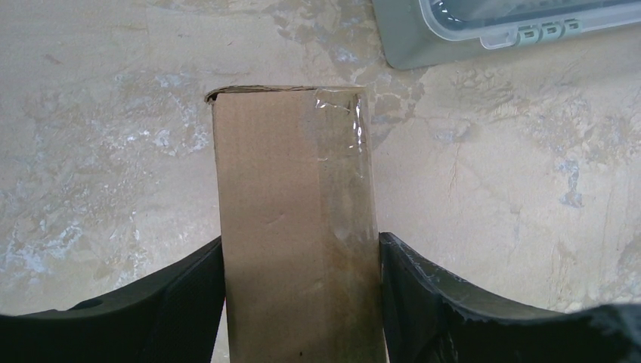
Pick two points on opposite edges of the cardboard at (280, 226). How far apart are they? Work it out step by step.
Real size ≈ 5.8 cm
Edges: (221, 232), (374, 218)
Apparent size = √((374 - 221)² + (232 - 218)²) = 154 px
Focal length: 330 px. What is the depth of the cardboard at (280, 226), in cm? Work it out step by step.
Depth = focal length · real size / apparent size = 330 · 5.8 / 154 = 12.4 cm
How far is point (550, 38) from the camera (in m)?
0.232
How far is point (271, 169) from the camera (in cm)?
12.2
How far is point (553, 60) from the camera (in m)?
0.366
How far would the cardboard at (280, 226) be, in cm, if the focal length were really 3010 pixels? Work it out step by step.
Depth = focal length · real size / apparent size = 3010 · 5.8 / 154 = 113.4 cm
